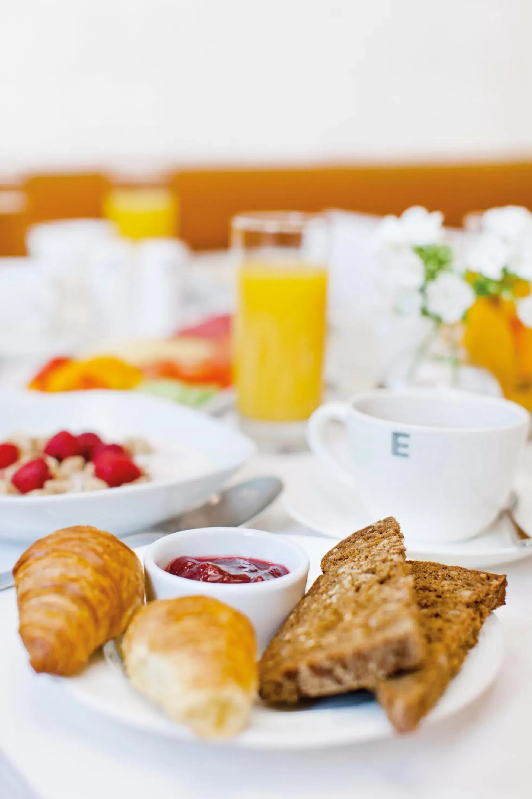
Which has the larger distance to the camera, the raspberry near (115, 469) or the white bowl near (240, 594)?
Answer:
The raspberry sits farther back.
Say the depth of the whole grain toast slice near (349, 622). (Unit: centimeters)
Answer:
Maybe 46.1cm.
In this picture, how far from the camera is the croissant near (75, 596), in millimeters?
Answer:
Looks like 464mm.
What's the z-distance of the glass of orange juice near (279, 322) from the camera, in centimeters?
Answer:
That's 85.0cm.
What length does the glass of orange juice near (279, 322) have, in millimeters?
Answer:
close to 159mm
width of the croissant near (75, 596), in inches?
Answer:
1.8in or so.
